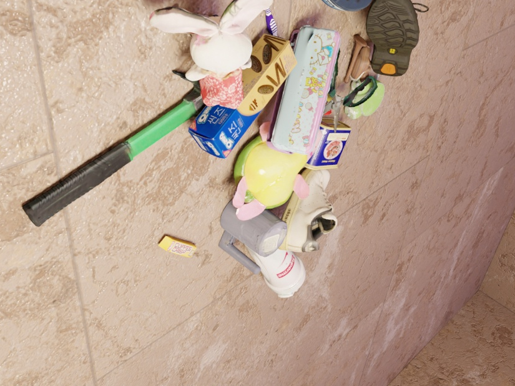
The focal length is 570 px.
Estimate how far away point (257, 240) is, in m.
1.06
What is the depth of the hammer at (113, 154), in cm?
81.4
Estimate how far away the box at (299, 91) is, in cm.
96.5
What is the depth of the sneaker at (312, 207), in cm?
118.9
